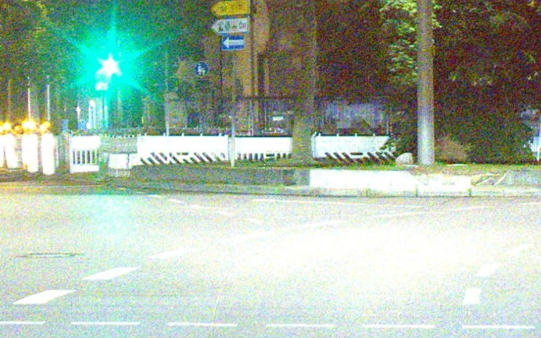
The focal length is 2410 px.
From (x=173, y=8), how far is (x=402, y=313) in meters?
44.6

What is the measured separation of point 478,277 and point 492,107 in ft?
100

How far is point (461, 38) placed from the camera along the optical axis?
5022 cm

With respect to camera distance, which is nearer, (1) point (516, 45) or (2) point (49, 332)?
(2) point (49, 332)

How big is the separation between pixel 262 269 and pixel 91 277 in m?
1.78

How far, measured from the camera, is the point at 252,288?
822 inches

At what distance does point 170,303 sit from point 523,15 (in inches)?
1276

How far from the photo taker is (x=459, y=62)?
5441 cm

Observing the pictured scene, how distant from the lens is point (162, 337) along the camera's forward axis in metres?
16.4

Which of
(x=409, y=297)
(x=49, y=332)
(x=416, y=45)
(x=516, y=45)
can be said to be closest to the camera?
(x=49, y=332)

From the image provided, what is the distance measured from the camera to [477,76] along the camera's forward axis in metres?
50.0

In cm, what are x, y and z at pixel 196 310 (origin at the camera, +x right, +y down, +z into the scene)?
(-57, 108, 1856)

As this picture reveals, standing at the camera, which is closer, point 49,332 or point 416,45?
point 49,332

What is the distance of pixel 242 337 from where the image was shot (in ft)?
54.2

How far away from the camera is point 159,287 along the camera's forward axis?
2105cm

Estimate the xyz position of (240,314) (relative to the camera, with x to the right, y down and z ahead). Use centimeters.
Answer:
(-22, 109, 1817)

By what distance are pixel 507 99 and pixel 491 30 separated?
1.76 m

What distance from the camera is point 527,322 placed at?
1762cm

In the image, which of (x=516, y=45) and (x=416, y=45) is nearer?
(x=416, y=45)

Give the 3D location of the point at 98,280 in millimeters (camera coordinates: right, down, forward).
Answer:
(-1576, 1018, 22128)

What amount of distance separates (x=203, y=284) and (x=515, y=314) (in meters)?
3.83

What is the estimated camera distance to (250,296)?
65.3 feet

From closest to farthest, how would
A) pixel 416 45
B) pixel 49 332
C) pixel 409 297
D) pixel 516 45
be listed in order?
pixel 49 332, pixel 409 297, pixel 416 45, pixel 516 45
